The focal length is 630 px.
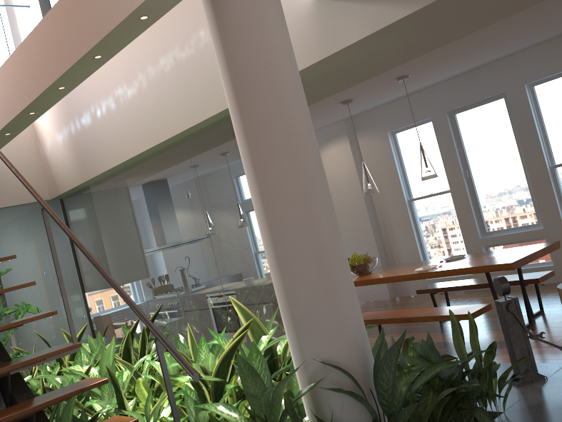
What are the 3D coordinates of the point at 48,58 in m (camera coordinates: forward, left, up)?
(3.93, 1.47, 0.97)

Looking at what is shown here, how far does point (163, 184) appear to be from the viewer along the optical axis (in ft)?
16.0

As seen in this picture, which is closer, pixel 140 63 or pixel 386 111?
pixel 140 63

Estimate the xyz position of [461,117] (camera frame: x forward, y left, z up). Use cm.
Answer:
(815, -231, 120)

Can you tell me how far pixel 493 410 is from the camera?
310 centimetres

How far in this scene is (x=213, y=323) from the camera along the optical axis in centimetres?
472

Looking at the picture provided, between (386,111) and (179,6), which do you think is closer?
(179,6)

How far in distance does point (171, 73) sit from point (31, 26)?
14.3 feet

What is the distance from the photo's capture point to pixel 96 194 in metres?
5.76

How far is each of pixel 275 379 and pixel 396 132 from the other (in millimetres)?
6032

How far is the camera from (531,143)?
7.47 meters

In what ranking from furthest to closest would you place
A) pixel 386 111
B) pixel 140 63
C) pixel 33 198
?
pixel 386 111
pixel 33 198
pixel 140 63

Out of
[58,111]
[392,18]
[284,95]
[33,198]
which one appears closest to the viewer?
[284,95]

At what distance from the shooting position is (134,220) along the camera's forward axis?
5.33 metres

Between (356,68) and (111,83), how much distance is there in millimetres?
2146

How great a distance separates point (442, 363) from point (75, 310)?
4.58 metres

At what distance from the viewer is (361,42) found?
3154 millimetres

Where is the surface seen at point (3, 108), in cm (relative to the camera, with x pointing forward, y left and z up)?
(464, 207, 76)

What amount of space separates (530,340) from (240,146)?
3879 millimetres

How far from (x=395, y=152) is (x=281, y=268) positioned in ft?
22.0

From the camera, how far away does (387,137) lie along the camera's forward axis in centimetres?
896

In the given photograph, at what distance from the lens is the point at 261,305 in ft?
14.0
